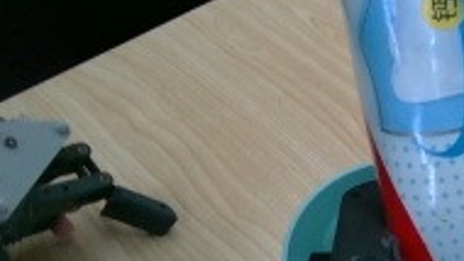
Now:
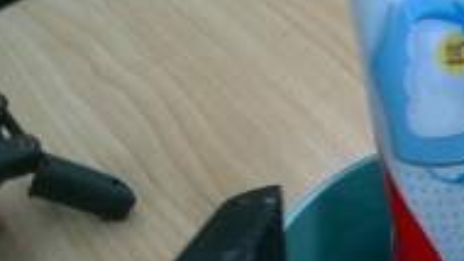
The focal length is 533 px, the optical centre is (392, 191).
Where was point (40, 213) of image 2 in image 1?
[99, 230]
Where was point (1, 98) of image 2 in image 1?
[87, 147]
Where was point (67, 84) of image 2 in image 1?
[111, 137]
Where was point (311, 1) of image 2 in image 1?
[299, 75]
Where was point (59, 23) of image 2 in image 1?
[100, 89]
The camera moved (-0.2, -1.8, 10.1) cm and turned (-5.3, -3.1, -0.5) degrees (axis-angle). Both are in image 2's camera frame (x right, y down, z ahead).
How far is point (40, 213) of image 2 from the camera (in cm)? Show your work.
Same point in image 1: (99, 230)
Lens distortion: small
With the camera's turn undone = (99, 230) rotated by (5.3, 3.1, 0.5) degrees = (136, 178)
Shift in x = 136 − 40 = 96 px
Pixels from centre = 136 − 392 = -256 px
Depth = (focal length × move right − pixels from centre × move ahead) / shift = (533 × (-0.2) − (-256) × 10.1) / 96 = (-106.6 − (-2585.6)) / 96 = 2479 / 96 = 25.8 cm
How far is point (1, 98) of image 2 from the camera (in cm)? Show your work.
Same point in image 1: (87, 147)
Lens distortion: too large to triangulate
Estimated depth ≈ 21.6 cm
